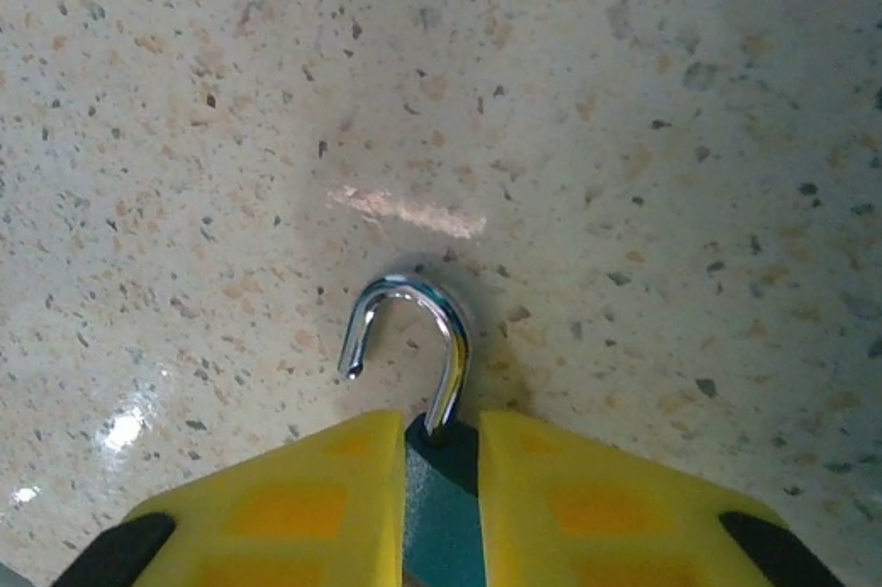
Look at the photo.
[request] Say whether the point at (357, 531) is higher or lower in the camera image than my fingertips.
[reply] lower
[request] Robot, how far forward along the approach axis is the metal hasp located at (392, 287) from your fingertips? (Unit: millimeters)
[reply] 15 millimeters
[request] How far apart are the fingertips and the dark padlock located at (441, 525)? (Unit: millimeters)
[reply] 16 millimeters
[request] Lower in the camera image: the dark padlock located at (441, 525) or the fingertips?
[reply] the dark padlock located at (441, 525)
